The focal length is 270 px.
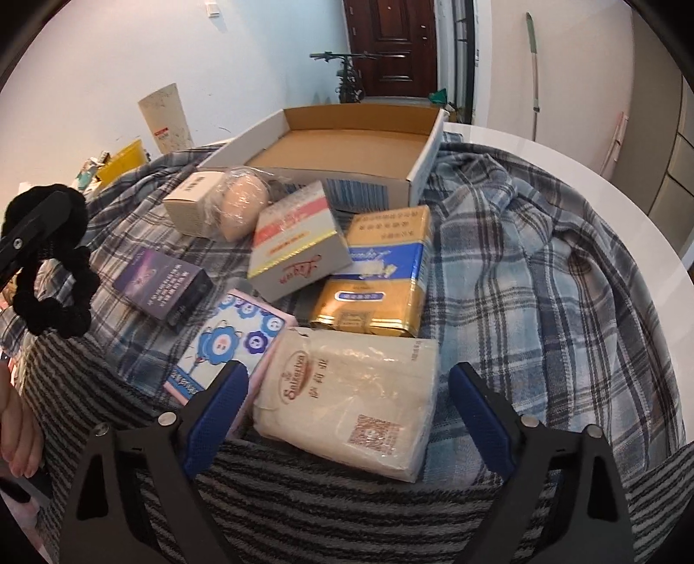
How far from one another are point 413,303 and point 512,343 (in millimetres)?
63

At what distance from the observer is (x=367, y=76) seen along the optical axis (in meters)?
2.889

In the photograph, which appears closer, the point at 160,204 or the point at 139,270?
the point at 139,270

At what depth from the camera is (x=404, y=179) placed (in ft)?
0.546

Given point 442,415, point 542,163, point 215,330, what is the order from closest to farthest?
point 442,415
point 215,330
point 542,163

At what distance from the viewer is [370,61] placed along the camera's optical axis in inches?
106.31

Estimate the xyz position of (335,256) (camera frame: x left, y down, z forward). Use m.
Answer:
(0.005, -0.017, 0.139)

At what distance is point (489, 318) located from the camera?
0.433ft

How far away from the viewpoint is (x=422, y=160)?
0.178 meters

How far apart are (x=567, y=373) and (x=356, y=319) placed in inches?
4.93

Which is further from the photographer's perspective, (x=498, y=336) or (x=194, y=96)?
(x=194, y=96)

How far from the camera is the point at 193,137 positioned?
836 mm

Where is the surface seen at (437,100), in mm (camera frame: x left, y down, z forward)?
(-1039, -2153, 2357)

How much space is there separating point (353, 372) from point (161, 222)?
0.996 ft

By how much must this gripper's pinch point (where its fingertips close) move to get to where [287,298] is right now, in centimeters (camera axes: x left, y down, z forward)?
(3.8, -3.1, 3.5)

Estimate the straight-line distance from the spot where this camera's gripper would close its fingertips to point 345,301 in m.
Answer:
0.031

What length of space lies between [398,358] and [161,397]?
0.480 feet

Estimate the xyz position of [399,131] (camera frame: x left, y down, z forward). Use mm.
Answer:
(-69, -202, 294)

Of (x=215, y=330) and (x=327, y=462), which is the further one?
(x=215, y=330)

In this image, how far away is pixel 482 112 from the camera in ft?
3.614

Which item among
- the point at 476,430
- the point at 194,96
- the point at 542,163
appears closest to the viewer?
the point at 476,430

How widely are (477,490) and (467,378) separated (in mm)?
48

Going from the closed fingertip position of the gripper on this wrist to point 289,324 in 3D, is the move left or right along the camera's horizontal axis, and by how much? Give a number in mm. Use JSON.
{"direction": "left", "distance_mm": 29}

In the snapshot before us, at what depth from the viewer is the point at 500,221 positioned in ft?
0.503

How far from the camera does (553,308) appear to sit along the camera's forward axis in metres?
0.130

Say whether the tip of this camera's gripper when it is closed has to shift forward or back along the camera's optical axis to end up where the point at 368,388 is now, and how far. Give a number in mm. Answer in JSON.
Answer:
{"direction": "back", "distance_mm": 35}

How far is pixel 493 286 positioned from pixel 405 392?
9.5cm
